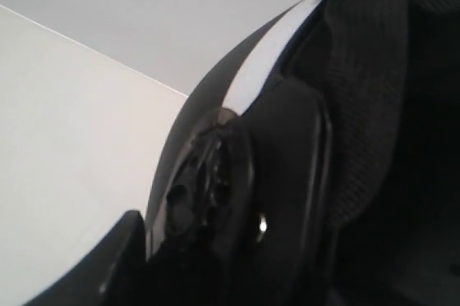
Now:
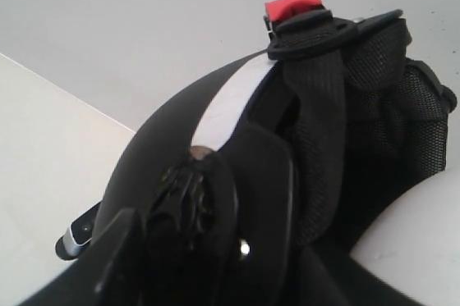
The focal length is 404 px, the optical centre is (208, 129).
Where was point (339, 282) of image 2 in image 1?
on the gripper
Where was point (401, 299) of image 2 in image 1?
on the gripper
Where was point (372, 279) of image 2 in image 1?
on the gripper
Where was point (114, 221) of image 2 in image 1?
on the gripper
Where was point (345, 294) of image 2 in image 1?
on the gripper
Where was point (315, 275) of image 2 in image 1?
on the gripper
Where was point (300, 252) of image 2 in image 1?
on the gripper
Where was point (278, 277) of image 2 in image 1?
on the gripper
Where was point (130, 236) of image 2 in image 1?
on the gripper
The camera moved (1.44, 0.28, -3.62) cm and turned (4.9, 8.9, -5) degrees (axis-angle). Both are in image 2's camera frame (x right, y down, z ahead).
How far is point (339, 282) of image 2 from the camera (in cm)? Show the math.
In image 1: it moves with the camera, so can't triangulate
Estimated depth ≈ 7.7 cm
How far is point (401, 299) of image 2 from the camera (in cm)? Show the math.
In image 1: it moves with the camera, so can't triangulate
Estimated depth ≈ 7.1 cm
